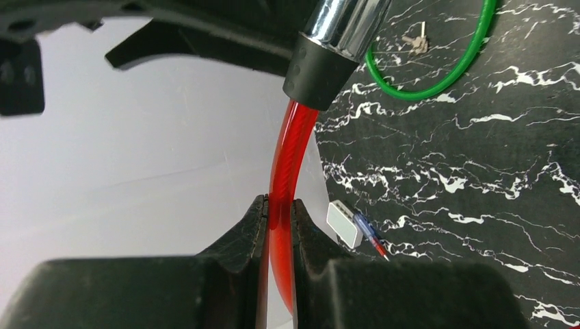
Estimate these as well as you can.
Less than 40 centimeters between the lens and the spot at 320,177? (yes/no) No.
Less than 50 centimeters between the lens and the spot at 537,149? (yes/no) Yes.
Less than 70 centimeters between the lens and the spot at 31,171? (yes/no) Yes.
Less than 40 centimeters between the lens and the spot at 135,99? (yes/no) No.
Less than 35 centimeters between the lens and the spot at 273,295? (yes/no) No.
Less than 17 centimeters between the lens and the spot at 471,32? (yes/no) No.
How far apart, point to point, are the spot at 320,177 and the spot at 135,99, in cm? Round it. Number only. 45
